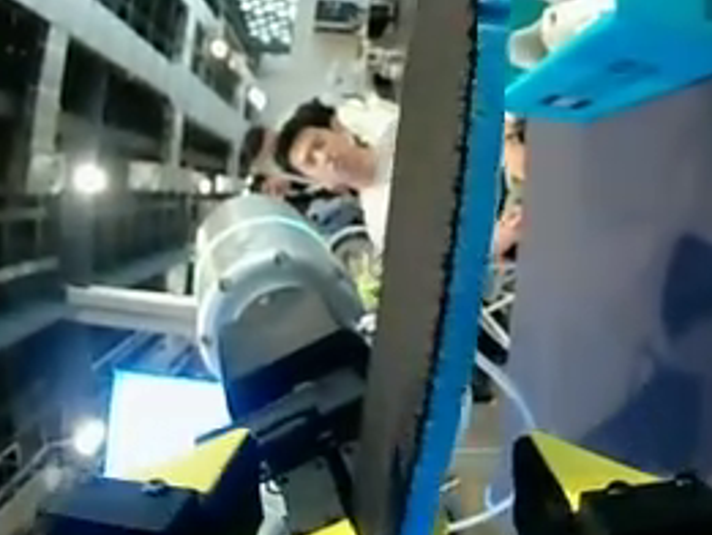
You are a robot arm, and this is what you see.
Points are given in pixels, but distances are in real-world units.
**Question:** Say how far the spot at (246,397) is from the spot at (350,397).
**Answer:** 46 millimeters

**Question:** Along the viewing direction, how far away is the spot at (50,252)?
**Answer:** 6803 millimeters

**Question:** Which would the camera see as farther away: the spot at (350,397) or the spot at (225,124)?
**Answer:** The spot at (225,124)

**Question:** If you measured from the camera, how much farther would the spot at (175,255) be than the spot at (658,282)?
**Answer:** 7427 millimeters

**Question:** Please determine whether the spot at (246,397) is closer to the camera than the spot at (137,517). Reply YES or NO.
**Answer:** NO

**Question:** How far do you reckon the spot at (225,124) is from the spot at (137,517)?
**Answer:** 8326 millimeters

**Question:** Work out how far the spot at (50,252) is from the spot at (175,255).
**Answer:** 1840 millimeters

